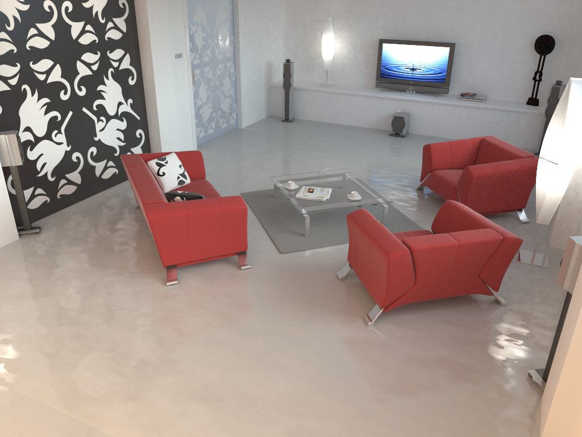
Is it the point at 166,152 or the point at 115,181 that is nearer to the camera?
the point at 166,152

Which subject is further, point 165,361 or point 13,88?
point 13,88

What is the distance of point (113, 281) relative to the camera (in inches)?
182

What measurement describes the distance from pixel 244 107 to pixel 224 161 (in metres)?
2.07

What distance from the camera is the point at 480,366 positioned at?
367 centimetres

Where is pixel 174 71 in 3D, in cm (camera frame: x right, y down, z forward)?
(-172, -216, 743)

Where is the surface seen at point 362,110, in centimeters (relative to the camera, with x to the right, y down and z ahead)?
(135, -205, 953)

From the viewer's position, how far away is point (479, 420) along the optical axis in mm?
3213

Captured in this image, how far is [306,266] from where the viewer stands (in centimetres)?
492

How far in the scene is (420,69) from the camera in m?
9.13

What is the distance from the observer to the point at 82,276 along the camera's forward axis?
472cm

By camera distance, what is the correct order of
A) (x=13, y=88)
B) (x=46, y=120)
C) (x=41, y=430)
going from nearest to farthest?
(x=41, y=430) → (x=13, y=88) → (x=46, y=120)

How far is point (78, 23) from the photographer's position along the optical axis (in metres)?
5.76

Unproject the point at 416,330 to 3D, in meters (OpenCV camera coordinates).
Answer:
(1.00, 0.89, 4.04)

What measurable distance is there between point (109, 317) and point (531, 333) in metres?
3.41

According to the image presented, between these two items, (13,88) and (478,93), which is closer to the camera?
(13,88)

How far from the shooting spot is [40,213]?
580 centimetres

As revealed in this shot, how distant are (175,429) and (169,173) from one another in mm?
3143

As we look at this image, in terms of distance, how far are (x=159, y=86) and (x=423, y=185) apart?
3.80m

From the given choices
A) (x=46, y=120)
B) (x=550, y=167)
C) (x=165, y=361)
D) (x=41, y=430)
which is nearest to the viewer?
(x=41, y=430)

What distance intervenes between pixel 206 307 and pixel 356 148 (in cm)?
491

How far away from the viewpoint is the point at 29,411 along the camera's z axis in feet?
10.6

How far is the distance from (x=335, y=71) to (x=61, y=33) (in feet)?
18.8
